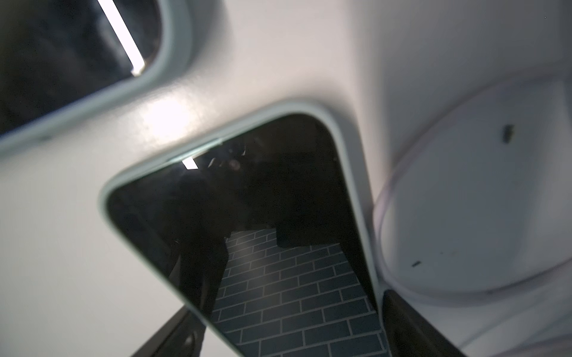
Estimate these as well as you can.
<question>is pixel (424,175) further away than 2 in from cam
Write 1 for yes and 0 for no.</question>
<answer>1</answer>
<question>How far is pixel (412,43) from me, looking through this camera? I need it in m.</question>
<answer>0.054 m.</answer>
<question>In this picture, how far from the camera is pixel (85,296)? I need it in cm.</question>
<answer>9.4 cm.</answer>
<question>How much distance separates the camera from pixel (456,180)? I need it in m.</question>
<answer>0.075 m.</answer>
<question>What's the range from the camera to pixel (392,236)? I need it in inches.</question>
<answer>3.4 in.</answer>
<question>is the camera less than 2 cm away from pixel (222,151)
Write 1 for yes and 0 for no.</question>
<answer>0</answer>
